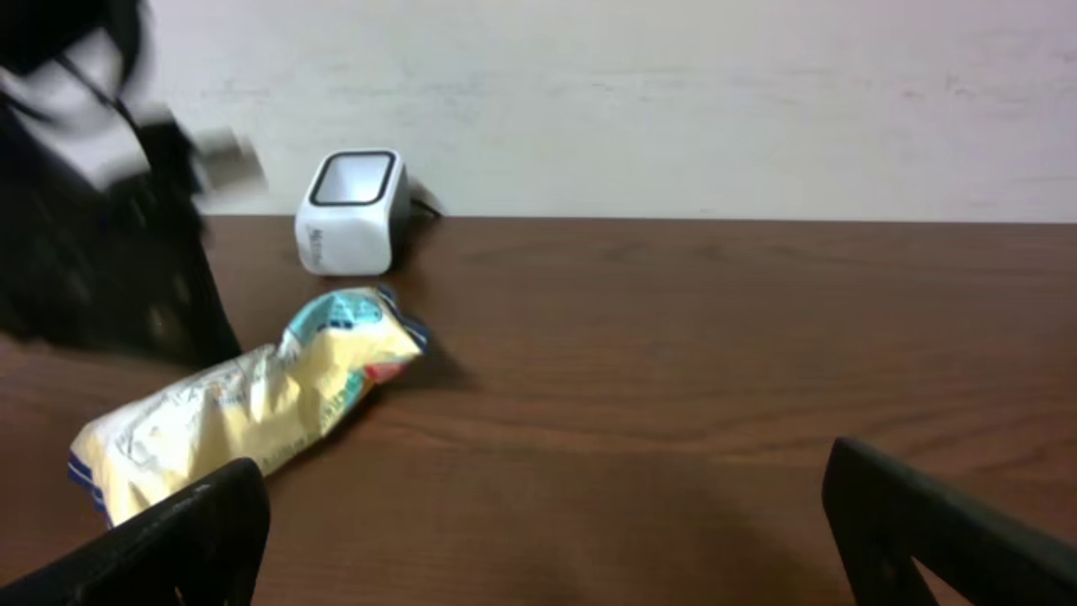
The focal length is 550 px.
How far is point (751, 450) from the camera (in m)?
0.314
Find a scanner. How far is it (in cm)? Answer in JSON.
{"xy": [350, 209], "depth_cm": 48.5}
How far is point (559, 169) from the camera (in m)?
0.582
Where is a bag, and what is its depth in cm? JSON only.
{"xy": [254, 404], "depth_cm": 29.3}
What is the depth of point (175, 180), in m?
0.257
